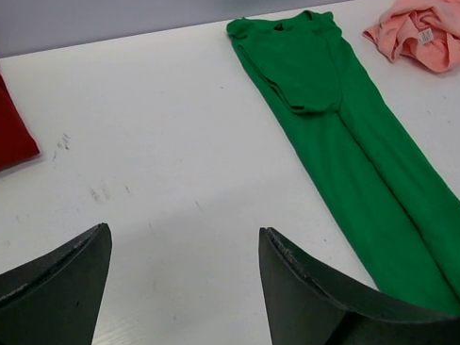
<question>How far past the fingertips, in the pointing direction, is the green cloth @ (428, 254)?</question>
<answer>5.9 inches</answer>
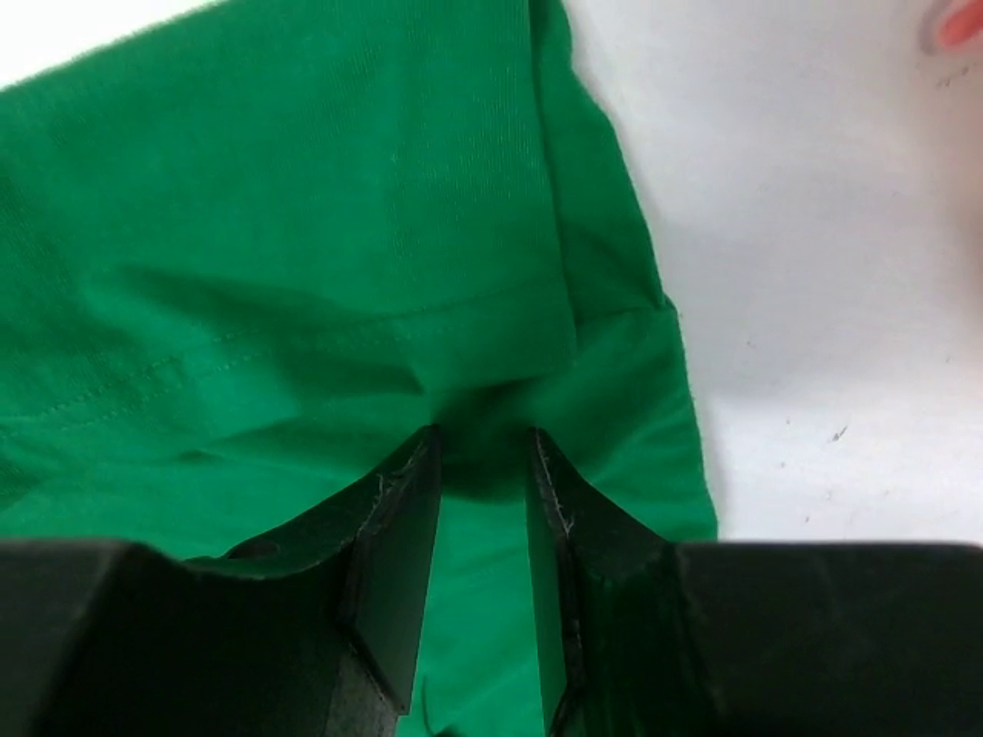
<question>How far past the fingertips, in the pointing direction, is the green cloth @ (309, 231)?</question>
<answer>0.9 inches</answer>
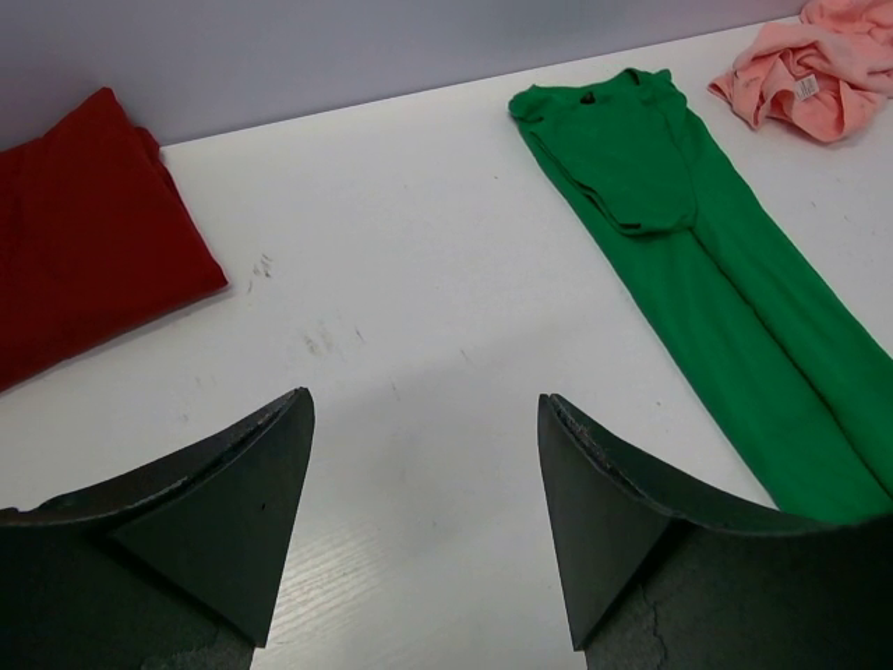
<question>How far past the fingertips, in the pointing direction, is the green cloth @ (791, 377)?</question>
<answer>7.3 inches</answer>
